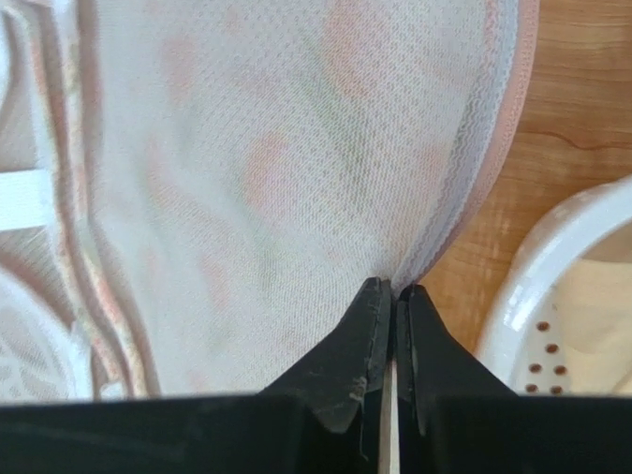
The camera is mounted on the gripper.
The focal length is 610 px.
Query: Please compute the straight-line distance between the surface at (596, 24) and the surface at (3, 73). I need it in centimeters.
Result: roughly 23.5 centimeters
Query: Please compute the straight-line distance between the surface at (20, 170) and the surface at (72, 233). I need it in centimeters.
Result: roughly 3.2 centimeters
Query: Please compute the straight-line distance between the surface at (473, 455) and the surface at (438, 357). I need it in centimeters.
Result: roughly 6.1 centimeters
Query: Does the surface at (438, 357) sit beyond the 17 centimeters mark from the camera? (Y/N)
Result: N
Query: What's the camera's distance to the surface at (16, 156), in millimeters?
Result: About 256 millimeters from the camera.
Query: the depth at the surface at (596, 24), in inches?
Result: Its depth is about 9.0 inches.
